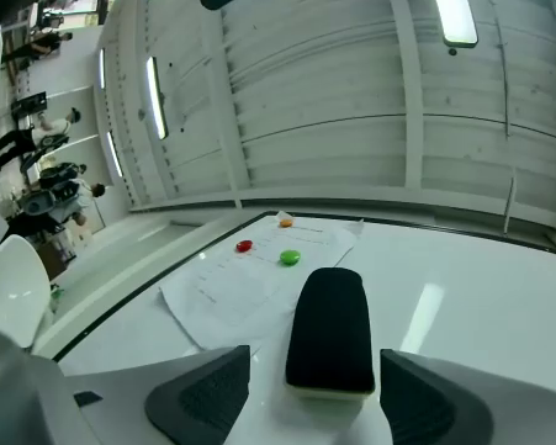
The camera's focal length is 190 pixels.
> What's the depth of pixel 480,261 in this frame?
A) 7 centimetres
B) 33 centimetres
C) 15 centimetres
C)
> What's the depth of pixel 205,217 in this frame?
A) 129 centimetres
B) 250 centimetres
B)
> What's the depth of pixel 316,424 in this frame?
A) 1 centimetre
B) 7 centimetres
C) 4 centimetres
D) 2 centimetres
B)
> What's the depth of pixel 285,125 in this frame?
A) 168 centimetres
B) 260 centimetres
A)
